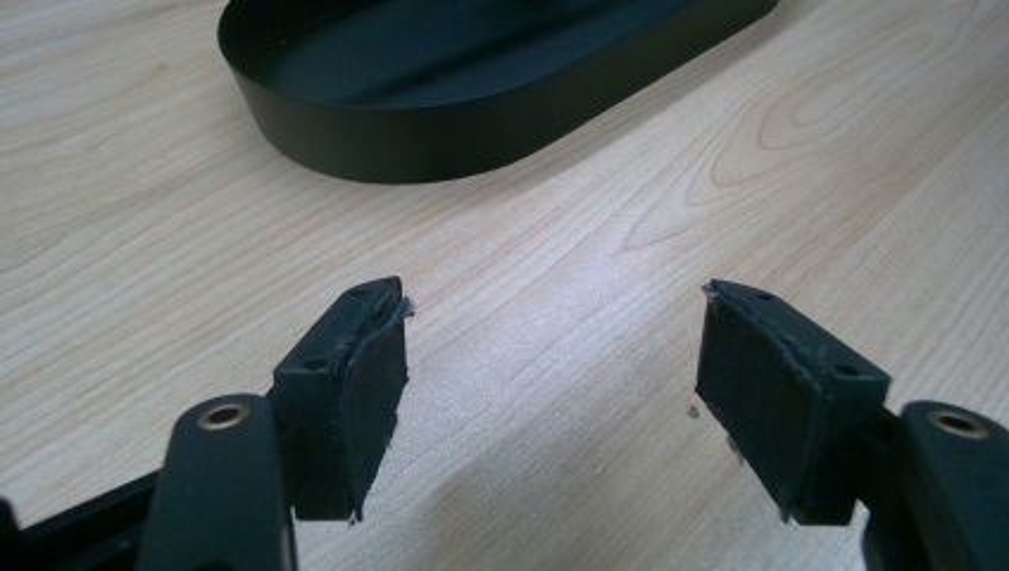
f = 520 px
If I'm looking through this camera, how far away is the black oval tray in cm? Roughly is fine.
approximately 22cm
